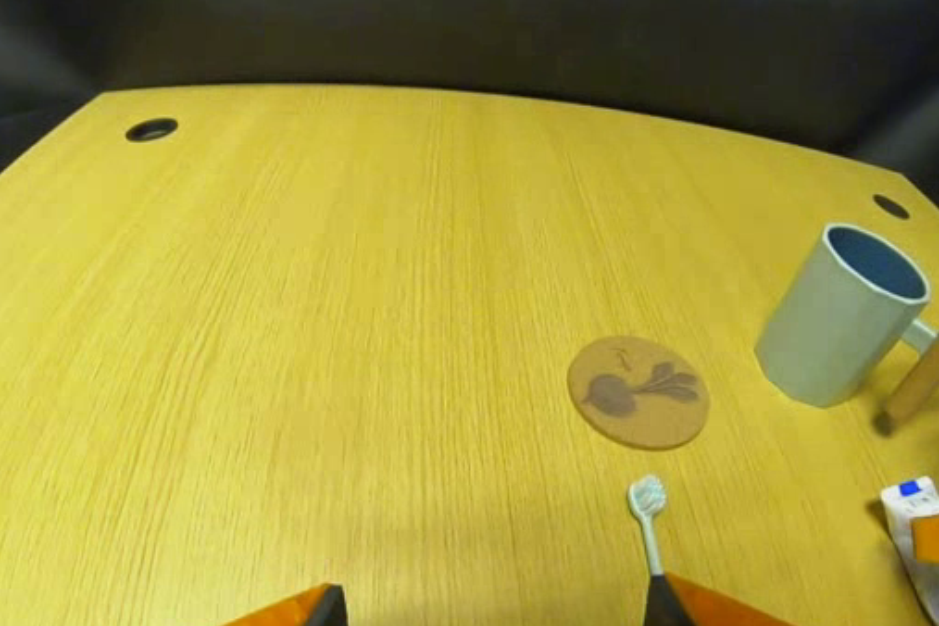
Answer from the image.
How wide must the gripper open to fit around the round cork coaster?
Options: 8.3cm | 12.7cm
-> 8.3cm
